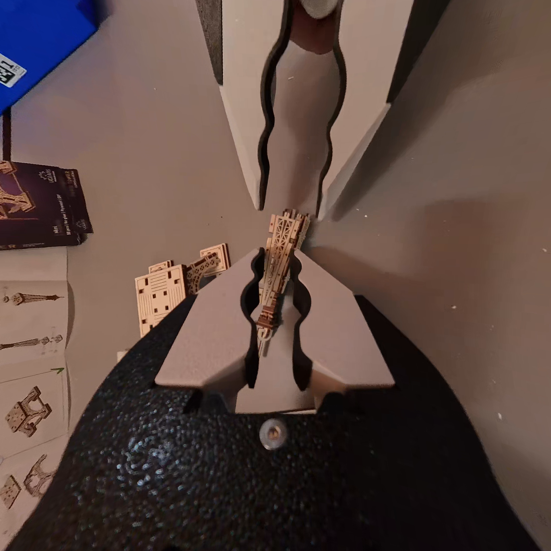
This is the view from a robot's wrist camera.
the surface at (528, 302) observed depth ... 132 millimeters
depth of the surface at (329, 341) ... 76 millimeters
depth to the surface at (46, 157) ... 296 millimeters
